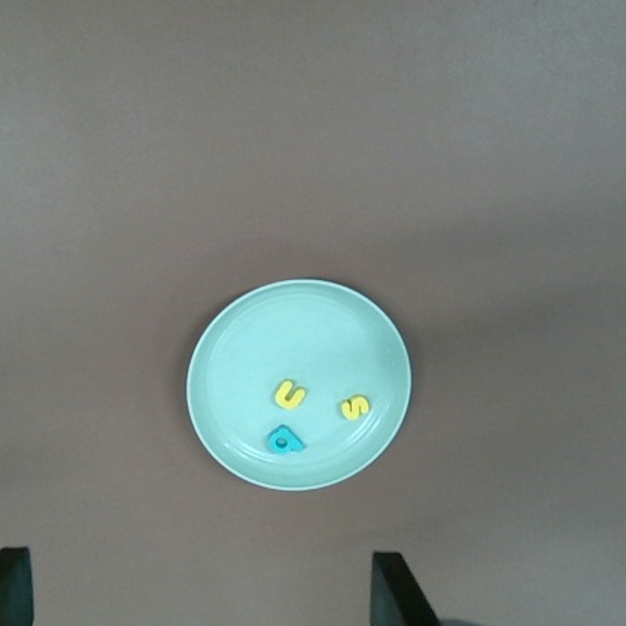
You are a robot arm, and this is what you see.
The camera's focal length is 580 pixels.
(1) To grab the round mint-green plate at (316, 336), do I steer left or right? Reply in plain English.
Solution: To line up with the round mint-green plate, the gripper must shift right.
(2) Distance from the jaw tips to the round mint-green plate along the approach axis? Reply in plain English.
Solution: The gripper's remaining advance to be level with the round mint-green plate is 14.1 inches.
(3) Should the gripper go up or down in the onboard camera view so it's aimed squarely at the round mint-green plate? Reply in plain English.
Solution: For the fingers to point right at the round mint-green plate, the wrist-cam view says move up.
